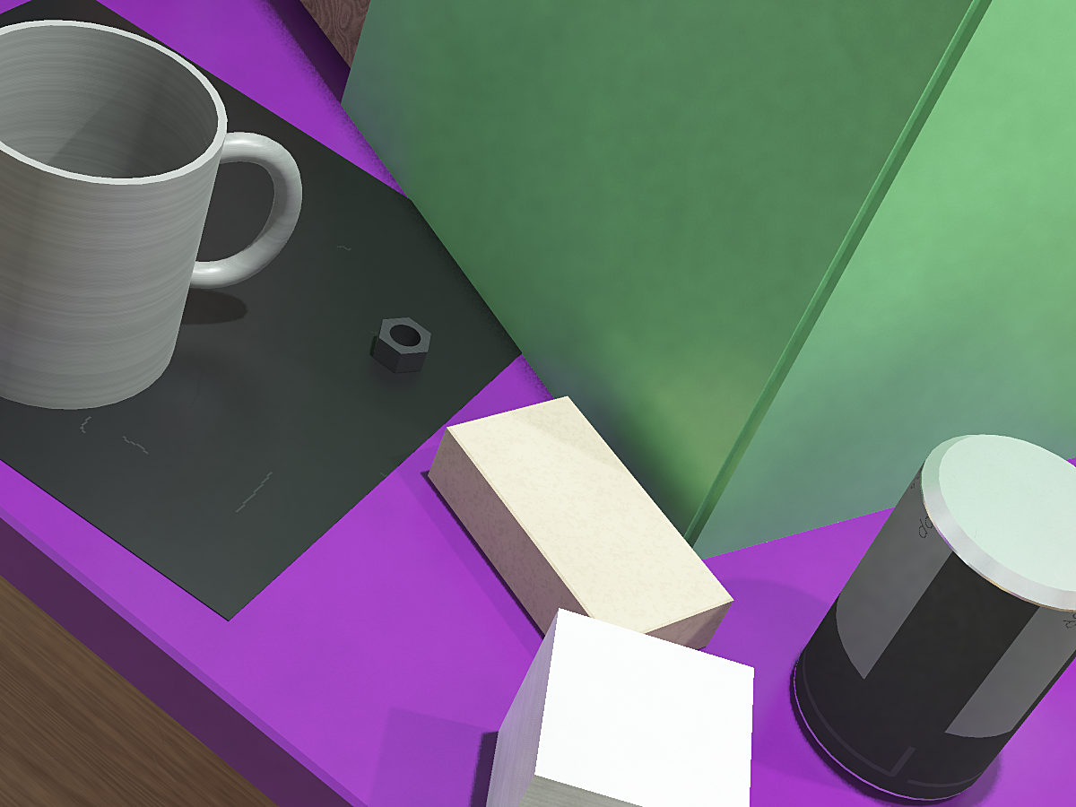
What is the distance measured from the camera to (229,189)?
743 millimetres

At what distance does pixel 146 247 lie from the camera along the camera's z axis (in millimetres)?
590

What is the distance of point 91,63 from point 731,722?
1.028 feet

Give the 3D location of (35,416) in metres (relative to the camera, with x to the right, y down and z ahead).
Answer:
(-0.171, 0.004, 0.621)

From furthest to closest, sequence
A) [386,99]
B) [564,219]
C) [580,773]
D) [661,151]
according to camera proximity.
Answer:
[386,99] > [564,219] > [661,151] > [580,773]

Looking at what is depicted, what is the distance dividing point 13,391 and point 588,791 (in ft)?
0.827

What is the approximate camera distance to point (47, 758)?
1.227 metres

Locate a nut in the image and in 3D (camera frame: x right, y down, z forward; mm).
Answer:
(402, 344), at (-53, -23, 706)

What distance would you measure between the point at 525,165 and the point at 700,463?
14.1 centimetres

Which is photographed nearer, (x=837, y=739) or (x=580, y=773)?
(x=580, y=773)

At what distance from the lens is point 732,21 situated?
59.5cm

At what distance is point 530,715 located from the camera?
1.757 ft

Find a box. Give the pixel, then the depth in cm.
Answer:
(574,525), 62.6 cm

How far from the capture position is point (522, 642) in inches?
24.28

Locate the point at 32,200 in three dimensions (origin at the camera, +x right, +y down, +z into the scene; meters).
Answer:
(-0.157, -0.063, 0.567)

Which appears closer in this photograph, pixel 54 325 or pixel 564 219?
pixel 54 325

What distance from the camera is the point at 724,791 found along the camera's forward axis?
515 millimetres

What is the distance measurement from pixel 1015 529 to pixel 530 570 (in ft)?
0.530

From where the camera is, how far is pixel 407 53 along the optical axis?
76.0 cm
